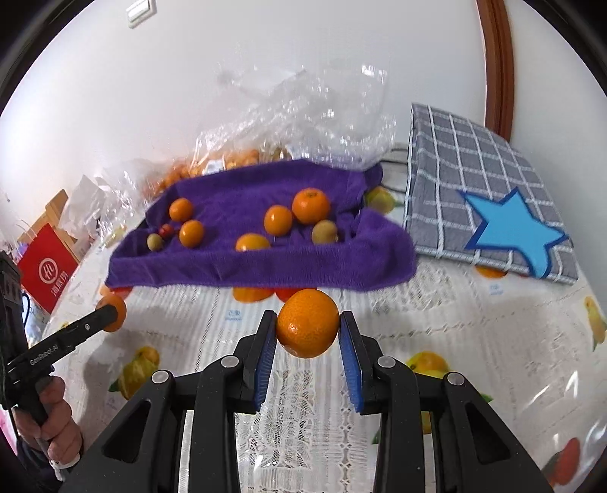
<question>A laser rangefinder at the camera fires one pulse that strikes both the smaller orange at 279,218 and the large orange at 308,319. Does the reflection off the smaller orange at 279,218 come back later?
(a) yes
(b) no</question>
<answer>a</answer>
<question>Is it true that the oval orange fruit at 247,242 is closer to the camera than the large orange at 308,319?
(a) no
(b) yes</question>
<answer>a</answer>
